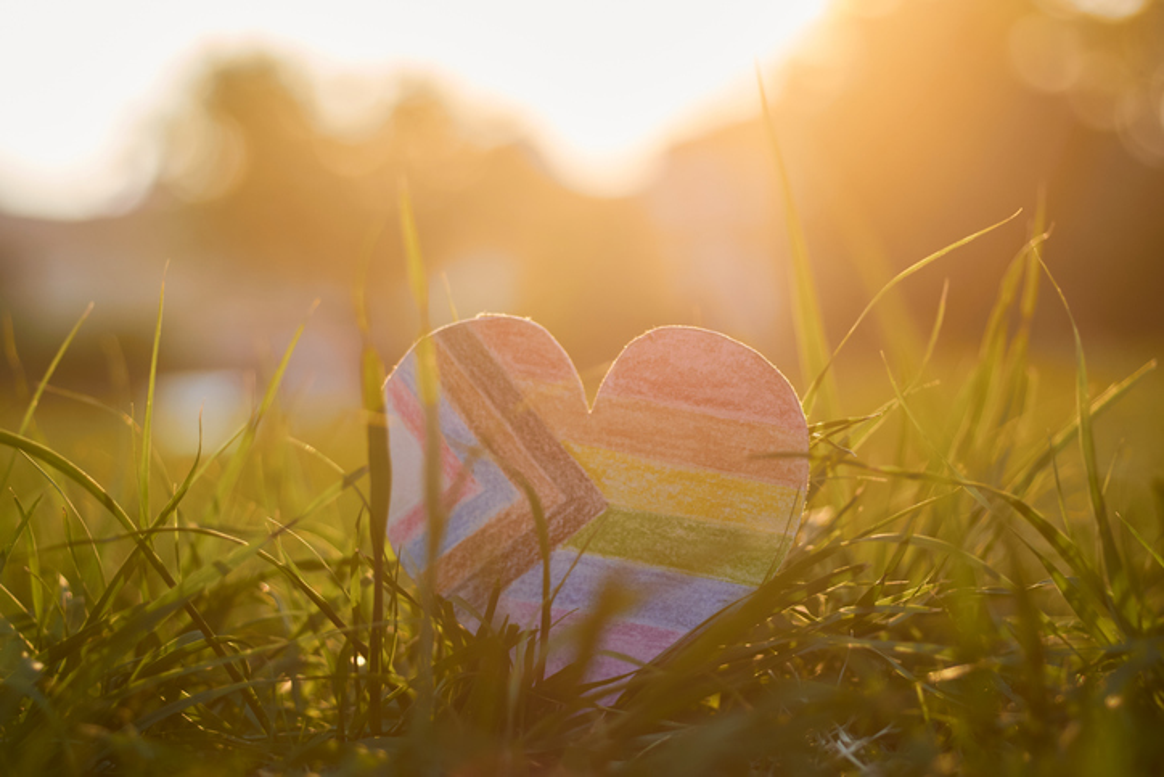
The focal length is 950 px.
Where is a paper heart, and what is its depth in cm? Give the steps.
Location: (600, 476)
Opposite edges: (391, 451), (803, 496)
Apparent size = sqrt((803 - 391)^2 + (496 - 451)^2) = 414 px
True size: about 9.8 cm
Depth = focal length * true size / apparent size = 950 * 9.8 / 414 = 22.5 cm
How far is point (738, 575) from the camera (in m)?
0.221
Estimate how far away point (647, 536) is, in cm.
22.5
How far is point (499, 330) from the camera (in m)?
0.226
